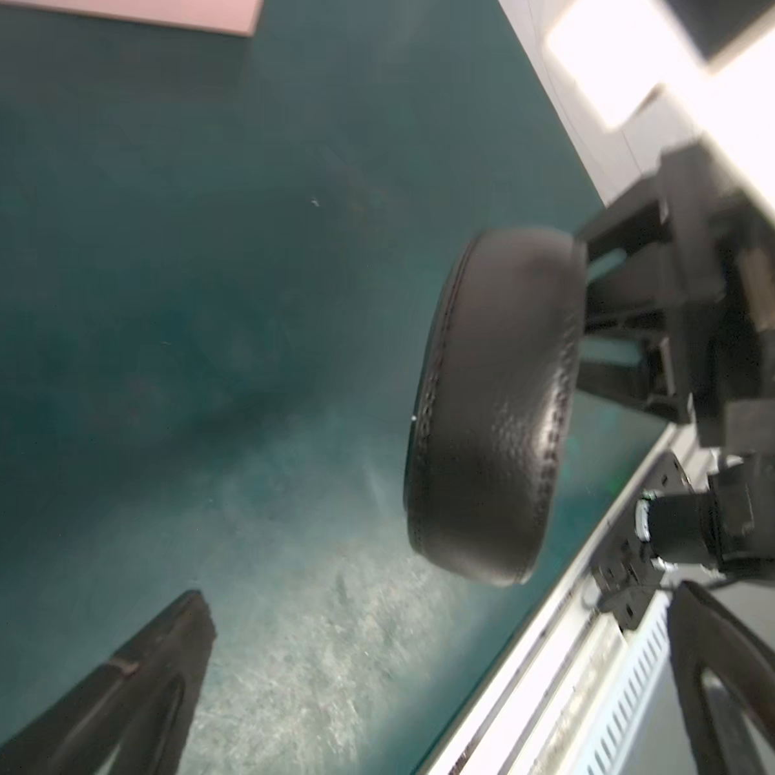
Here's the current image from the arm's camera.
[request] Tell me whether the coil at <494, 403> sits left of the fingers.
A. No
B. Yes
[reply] A. No
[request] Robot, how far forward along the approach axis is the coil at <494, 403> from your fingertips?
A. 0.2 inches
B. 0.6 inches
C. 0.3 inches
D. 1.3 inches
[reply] D. 1.3 inches
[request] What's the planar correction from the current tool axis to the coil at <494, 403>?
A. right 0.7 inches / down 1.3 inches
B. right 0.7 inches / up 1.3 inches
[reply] B. right 0.7 inches / up 1.3 inches
